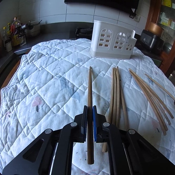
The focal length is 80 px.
the dark wooden chopstick located at (90, 87)-the white utensil holder located at (112, 40) closer to camera = the dark wooden chopstick
the white quilted cloth located at (49, 80) range from camera = 19.9 cm
direct distance the white utensil holder located at (112, 40)–the white quilted cloth located at (49, 80) = 25.3 cm
range the dark wooden chopstick located at (90, 87) to the surface at (79, 55) = 19.0 cm
